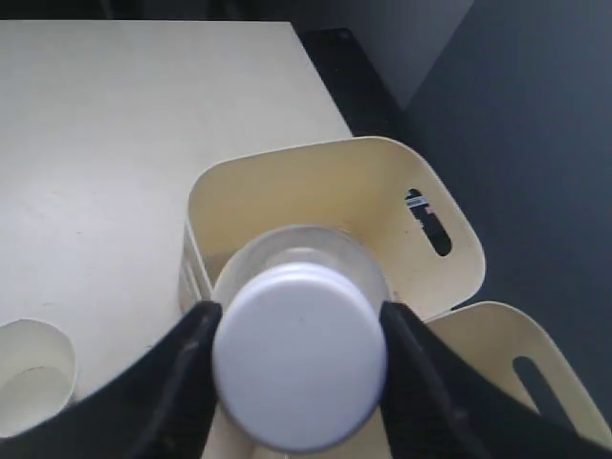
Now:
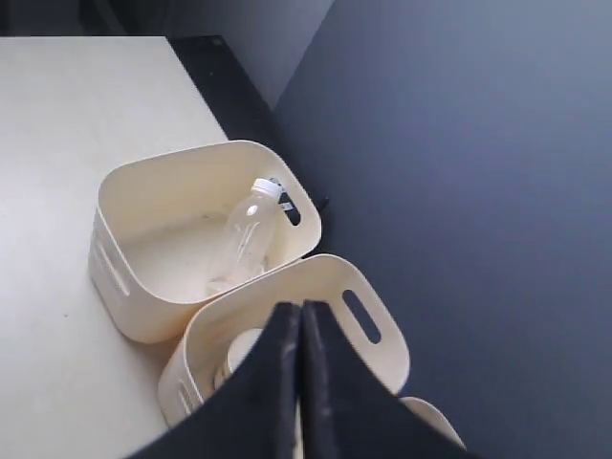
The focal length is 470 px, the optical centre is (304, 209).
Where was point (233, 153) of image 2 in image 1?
[364, 153]
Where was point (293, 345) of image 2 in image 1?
on the gripper
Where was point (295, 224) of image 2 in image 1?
[442, 253]
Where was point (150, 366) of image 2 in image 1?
hidden
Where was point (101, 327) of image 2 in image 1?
hidden
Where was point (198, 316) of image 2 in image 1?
hidden
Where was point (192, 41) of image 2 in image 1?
[318, 35]
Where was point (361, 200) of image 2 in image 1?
[515, 223]
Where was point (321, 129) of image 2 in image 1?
[465, 133]
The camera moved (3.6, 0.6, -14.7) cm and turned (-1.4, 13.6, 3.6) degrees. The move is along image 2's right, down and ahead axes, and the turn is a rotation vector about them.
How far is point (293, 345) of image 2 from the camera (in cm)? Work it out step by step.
Same point in image 1: it moves with the camera, so can't triangulate
Depth by eye ≈ 9.3 cm
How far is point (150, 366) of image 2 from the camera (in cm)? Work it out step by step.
Same point in image 1: hidden, so can't triangulate
Depth by eye ≈ 53.7 cm
